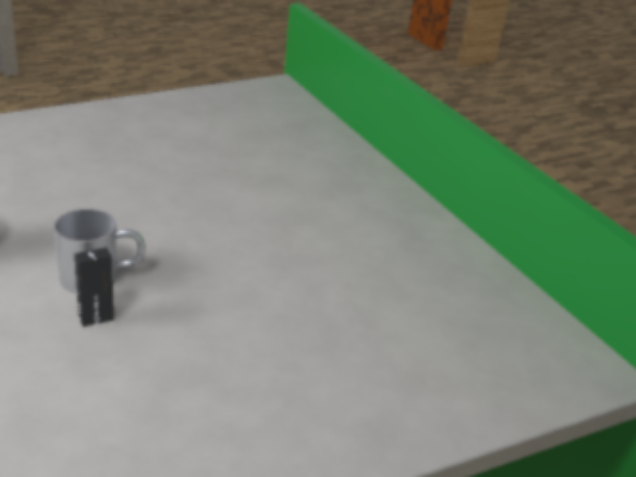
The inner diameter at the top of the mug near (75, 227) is 2.7 inches.
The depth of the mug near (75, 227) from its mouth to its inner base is 3.0 inches.
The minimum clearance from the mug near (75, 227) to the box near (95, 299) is 1.5 inches.
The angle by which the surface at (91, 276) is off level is 90°.
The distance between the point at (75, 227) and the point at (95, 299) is 5.1 inches.
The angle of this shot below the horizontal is 33°.
